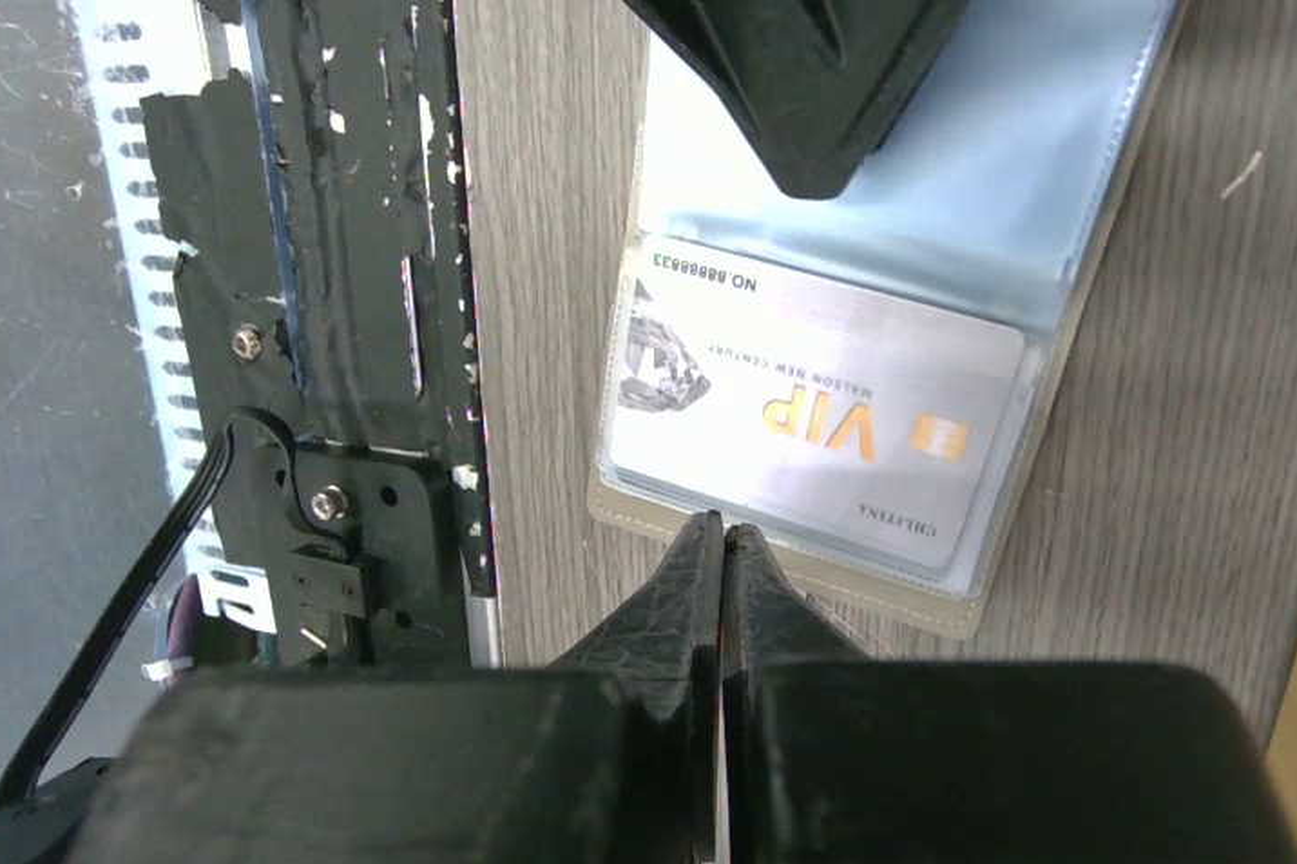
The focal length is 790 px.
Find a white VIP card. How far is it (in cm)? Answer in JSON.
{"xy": [808, 393], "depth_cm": 17.5}
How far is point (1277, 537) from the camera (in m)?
0.162
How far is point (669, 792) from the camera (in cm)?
4.9
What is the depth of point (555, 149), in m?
0.191
